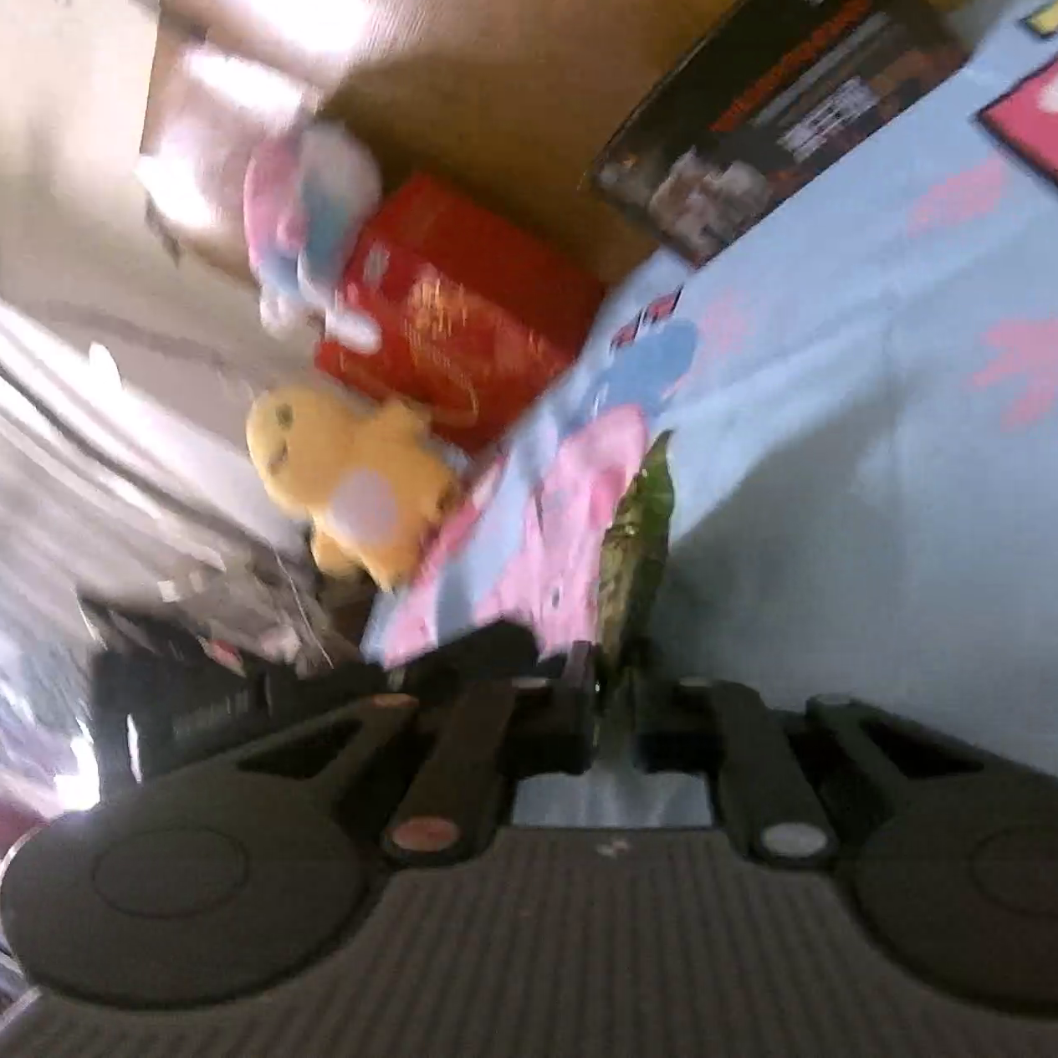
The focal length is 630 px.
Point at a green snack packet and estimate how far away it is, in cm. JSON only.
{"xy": [636, 528], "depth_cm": 13.5}
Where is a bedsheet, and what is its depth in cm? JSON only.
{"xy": [919, 473], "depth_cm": 12.0}
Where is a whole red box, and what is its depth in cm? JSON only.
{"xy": [459, 314], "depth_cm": 45.2}
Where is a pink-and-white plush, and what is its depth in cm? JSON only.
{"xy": [309, 214], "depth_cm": 38.2}
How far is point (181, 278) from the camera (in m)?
0.66
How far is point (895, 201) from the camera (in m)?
0.18
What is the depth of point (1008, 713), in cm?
7.9
